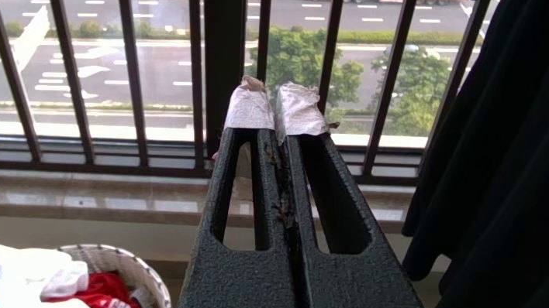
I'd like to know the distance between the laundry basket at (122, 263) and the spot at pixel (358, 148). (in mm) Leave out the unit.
569
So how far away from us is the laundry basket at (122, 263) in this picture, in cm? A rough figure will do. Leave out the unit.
93
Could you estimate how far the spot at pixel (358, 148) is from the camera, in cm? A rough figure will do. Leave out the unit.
117
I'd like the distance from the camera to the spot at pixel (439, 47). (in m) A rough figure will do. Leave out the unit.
0.98
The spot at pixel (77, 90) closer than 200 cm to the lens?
Yes.
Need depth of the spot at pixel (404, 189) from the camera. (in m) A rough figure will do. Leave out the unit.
1.18
